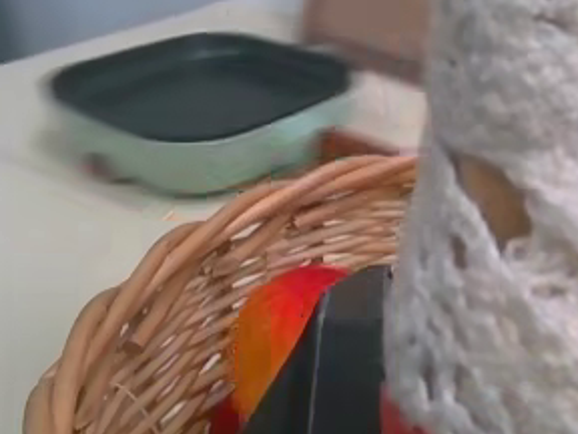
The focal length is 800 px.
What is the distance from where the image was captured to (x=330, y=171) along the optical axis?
0.230m

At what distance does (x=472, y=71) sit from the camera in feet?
0.186

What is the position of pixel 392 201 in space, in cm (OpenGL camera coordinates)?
(3.2, 0.5, -24.0)

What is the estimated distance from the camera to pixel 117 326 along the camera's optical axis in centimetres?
18.5

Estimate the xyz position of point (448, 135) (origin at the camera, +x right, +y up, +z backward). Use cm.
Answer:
(1.2, 0.6, -5.8)

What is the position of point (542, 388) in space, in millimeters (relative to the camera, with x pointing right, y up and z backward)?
(18, -12, -54)

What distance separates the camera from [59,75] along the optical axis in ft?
1.715

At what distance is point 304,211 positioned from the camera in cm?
23.4

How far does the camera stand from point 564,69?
0.054 meters

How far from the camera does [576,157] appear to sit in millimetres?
55

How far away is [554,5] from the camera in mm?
54

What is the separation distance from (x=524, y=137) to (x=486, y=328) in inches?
0.55

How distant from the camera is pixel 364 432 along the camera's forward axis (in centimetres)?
6.4
